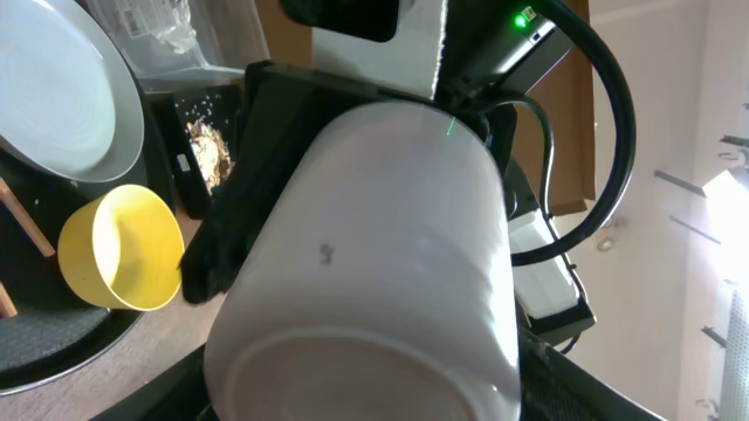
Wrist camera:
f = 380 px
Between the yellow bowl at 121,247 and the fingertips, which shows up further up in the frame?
The yellow bowl at 121,247 is further up in the frame.

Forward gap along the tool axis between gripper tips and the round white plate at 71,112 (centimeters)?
Approx. 29.4 cm.

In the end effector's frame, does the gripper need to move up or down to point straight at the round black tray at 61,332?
It's down.

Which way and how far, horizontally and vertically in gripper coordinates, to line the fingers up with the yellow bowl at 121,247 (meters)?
The gripper should go 0.259 m left and 0.130 m down.

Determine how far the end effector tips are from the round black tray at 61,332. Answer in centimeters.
33.8 cm.

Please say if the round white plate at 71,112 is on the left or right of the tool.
left

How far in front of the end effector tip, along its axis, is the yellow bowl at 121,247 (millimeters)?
257 mm.

